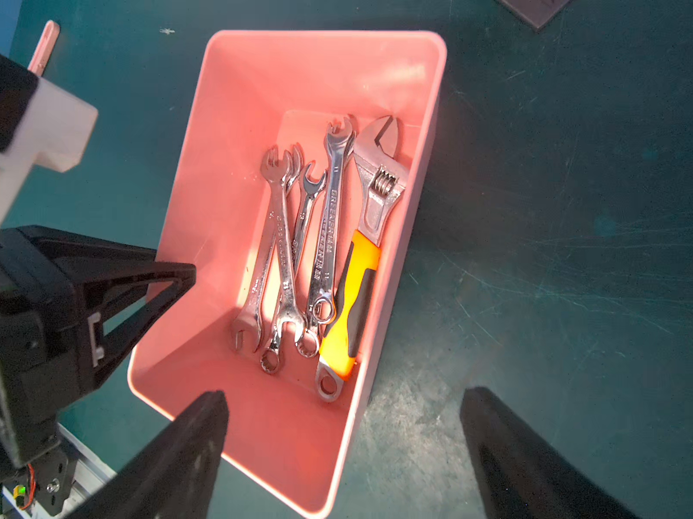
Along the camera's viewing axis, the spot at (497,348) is 199 millimeters out.
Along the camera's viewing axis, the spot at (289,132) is 260 millimeters out.
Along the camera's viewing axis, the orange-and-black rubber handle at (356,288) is 216 millimeters out.
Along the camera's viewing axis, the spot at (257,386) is 232 millimeters out.
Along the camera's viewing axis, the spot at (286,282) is 247 millimeters out.
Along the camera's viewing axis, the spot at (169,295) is 184 millimeters out.
